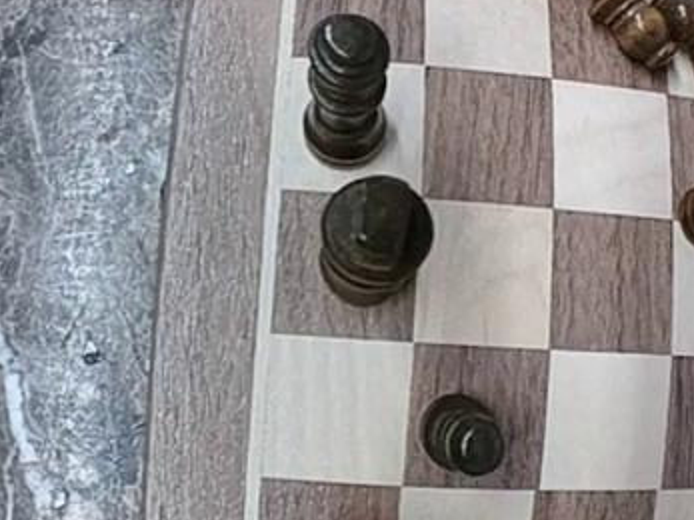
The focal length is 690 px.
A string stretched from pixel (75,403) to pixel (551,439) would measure 0.116 m.
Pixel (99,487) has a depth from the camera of 0.161 m.
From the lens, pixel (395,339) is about 0.142 m away.
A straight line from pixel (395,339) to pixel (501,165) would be 0.044 m long.
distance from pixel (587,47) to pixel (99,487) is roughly 0.162 m
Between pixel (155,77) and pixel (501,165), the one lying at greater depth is pixel (155,77).
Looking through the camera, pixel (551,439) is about 0.140 m away.
